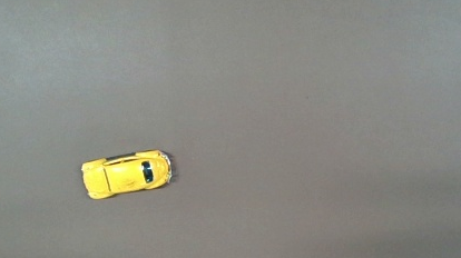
[request] Can the hand, opened 80 millimeters, get around the yellow beetle car?
[reply] yes
[request] Actual length of the yellow beetle car, please. No need to be exact. Tell me briefly.
[reply] The overall length of the yellow beetle car works out to 107 millimeters.
[request] please estimate depth for the yellow beetle car
No need to be exact. Tell me briefly.
[reply] The distance from the camera to the yellow beetle car is 501 millimeters.
